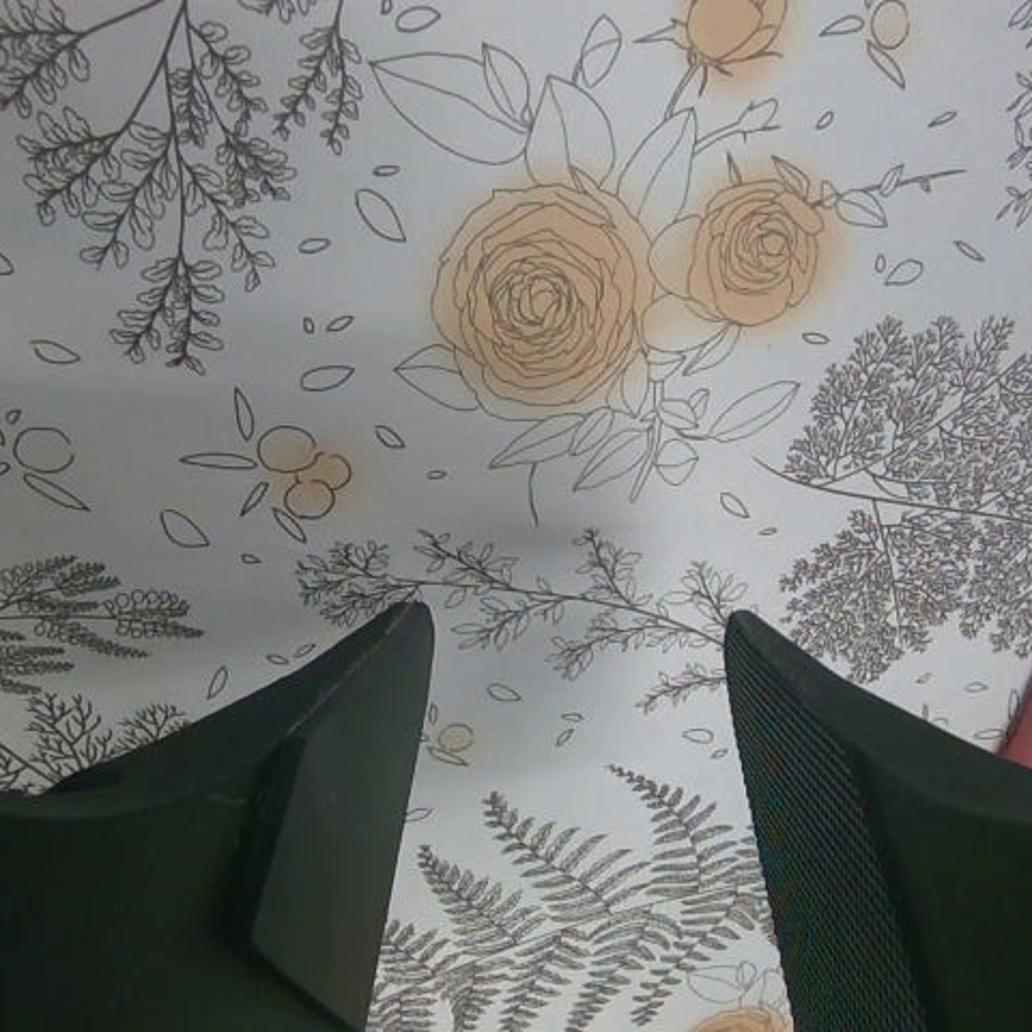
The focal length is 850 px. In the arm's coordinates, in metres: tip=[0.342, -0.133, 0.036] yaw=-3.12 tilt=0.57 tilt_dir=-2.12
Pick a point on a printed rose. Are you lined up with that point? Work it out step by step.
Printed rose: pixel (545, 278)
Where the gripper would land: (536, 572)
Error right in the picture: about 0.002 m
Error up in the picture: about 0.057 m
Picture right, in the arm's axes = (cos(yaw), sin(yaw)) = (cos(-3.12), sin(-3.12)) = (-1.000, -0.022)
Picture up, in the arm's axes = (-sin(yaw), cos(yaw)) = (0.022, -1.000)
Move = error right * picture right + error up * picture up = 0.002 * (-1.000, -0.022) + 0.057 * (0.022, -1.000) = (-0.001, -0.057) m
New position = tip + move = (0.342, -0.133) + (-0.001, -0.057) = (0.341, -0.190) m
Distance to move = sqrt((-0.001)^2 + (-0.057)^2) = 0.057 m
Lined up (within 0.02 m)? 0.057 >= 0.02, so no
